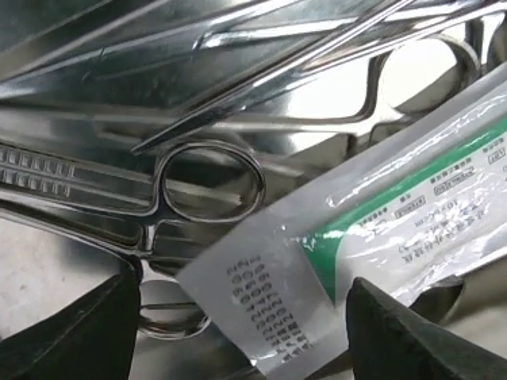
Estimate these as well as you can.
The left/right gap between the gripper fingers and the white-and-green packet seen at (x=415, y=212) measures five centimetres right.
